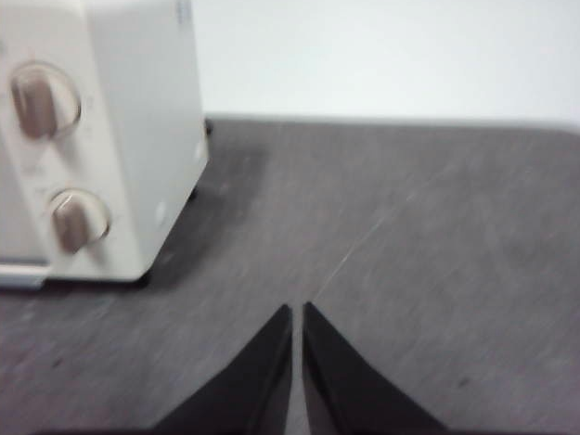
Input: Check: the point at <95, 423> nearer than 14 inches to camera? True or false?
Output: True
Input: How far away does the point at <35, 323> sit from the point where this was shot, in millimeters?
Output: 292 millimeters
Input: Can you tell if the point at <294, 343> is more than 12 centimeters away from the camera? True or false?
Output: True
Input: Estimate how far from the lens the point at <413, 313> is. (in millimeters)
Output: 307 millimeters
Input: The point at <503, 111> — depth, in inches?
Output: 27.3 inches
